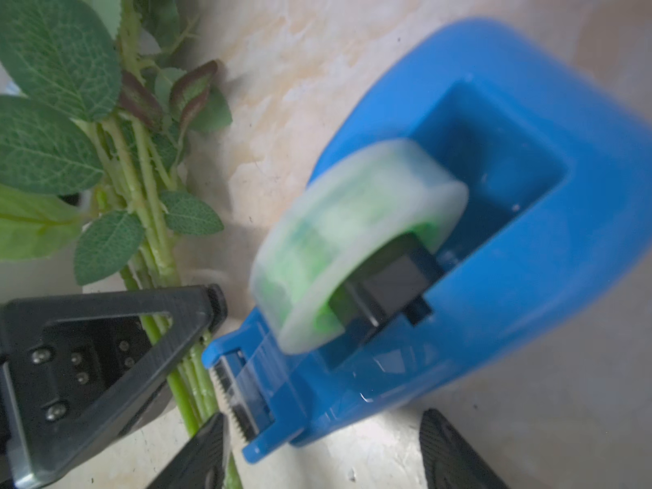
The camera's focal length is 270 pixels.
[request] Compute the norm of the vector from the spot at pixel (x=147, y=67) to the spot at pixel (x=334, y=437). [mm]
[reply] Straight line: 192 millimeters.
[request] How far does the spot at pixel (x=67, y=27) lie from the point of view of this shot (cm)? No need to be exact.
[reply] 10 centimeters or so.
